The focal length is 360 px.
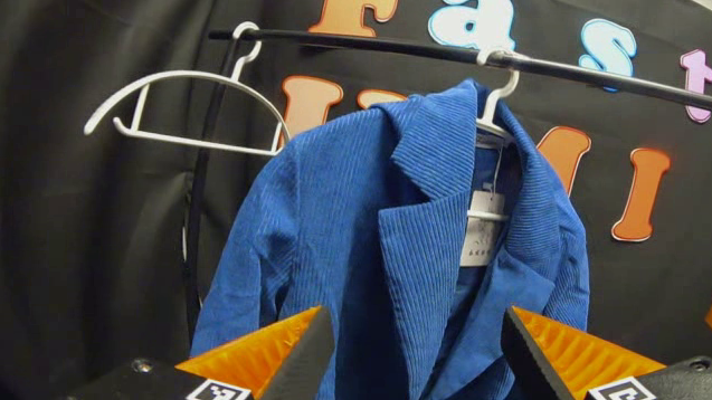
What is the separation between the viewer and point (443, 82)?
0.76 meters

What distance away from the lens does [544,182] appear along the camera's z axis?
12.04 inches

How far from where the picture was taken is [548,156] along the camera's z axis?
0.74 metres

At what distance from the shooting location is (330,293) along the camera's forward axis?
25.2 centimetres

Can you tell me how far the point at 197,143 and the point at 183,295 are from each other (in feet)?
2.43

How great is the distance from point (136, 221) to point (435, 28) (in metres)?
0.90

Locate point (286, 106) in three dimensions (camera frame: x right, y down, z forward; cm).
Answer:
(-17.4, -24.8, 82.8)

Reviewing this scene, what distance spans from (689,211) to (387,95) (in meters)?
0.94

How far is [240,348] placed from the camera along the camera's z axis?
0.12m

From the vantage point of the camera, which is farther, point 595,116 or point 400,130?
point 595,116

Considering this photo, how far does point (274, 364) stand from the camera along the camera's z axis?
0.358 ft

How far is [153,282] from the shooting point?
81.9 centimetres

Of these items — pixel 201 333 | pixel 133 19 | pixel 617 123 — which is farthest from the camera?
pixel 617 123

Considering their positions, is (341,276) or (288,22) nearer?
(341,276)

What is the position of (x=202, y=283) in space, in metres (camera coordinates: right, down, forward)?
(-0.463, 0.296, 0.982)

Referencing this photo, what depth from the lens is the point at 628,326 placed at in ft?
2.59

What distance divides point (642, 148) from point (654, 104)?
0.14 m

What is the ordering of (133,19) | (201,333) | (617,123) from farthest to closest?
1. (617,123)
2. (133,19)
3. (201,333)

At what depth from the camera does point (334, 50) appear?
77.7 cm

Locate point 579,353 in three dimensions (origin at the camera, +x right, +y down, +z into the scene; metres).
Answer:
(0.072, 0.066, 0.097)

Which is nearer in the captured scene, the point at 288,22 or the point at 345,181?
the point at 345,181

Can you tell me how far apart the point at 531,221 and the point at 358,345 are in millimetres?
201

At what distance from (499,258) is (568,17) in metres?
0.78
